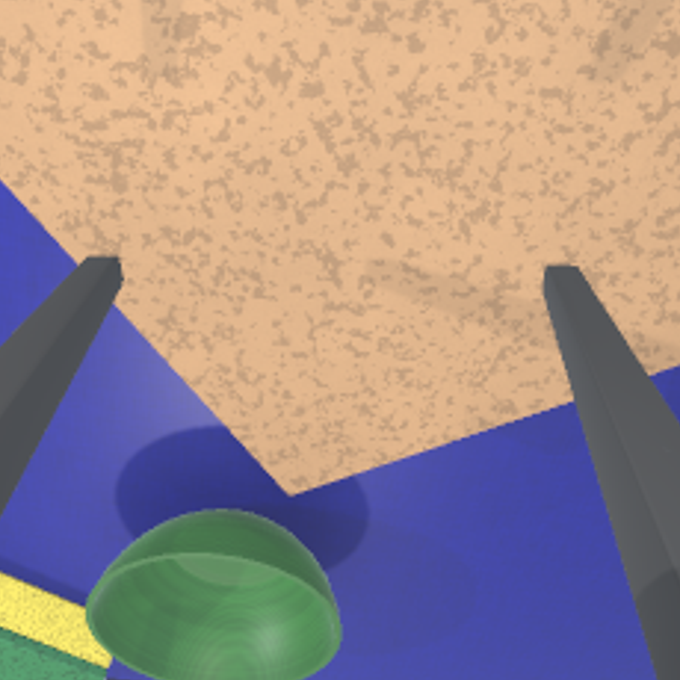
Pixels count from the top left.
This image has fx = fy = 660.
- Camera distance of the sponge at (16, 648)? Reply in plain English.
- About 15.3 in from the camera.
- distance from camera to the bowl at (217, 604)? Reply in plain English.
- Looks like 15.3 in.
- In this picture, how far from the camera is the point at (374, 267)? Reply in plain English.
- Approximately 6.7 in.
